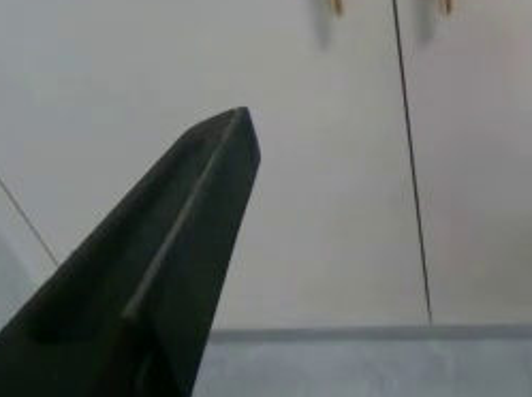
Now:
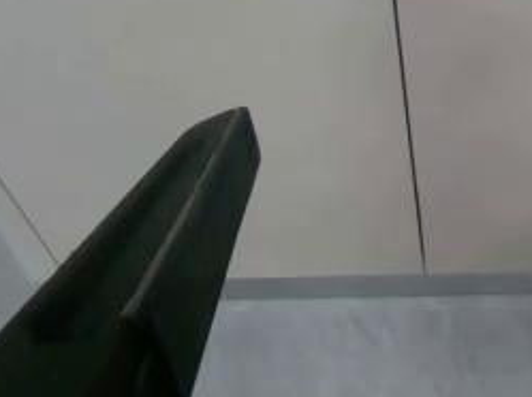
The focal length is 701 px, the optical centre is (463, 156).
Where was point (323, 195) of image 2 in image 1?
[338, 259]
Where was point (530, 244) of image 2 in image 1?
[527, 300]
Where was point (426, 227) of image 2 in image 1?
[431, 286]
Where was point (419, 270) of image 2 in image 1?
[424, 320]
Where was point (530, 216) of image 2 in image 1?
[527, 277]
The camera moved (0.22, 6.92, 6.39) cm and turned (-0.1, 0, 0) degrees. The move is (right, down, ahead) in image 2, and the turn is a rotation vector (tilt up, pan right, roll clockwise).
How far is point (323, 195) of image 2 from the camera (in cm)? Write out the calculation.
Same point in image 1: (338, 259)
Lens distortion: small
With the camera's turn undone = (338, 259) rotated by (0.1, 0, 0) degrees = (338, 258)
Parallax in y = 258 - 195 = 63 px
Pixels from centre = 258 - 156 = 102 px
Depth = (focal length * move down - pixels from centre * move ahead) / parallax = (701 * 6.92 - 102 * 6.39) / 63 = (4850.92 - 651.78) / 63 = 4199.14 / 63 = 66.7 cm
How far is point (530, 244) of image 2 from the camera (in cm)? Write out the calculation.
Same point in image 1: (527, 300)
Lens distortion: small
With the camera's turn undone = (527, 300) rotated by (0.1, 0, 0) degrees = (527, 299)
Parallax in y = 299 - 244 = 55 px
Pixels from centre = 299 - 156 = 143 px
Depth = (focal length * move down - pixels from centre * move ahead) / parallax = (701 * 6.92 - 143 * 6.39) / 55 = (4850.92 - 913.77) / 55 = 3937.15 / 55 = 71.6 cm
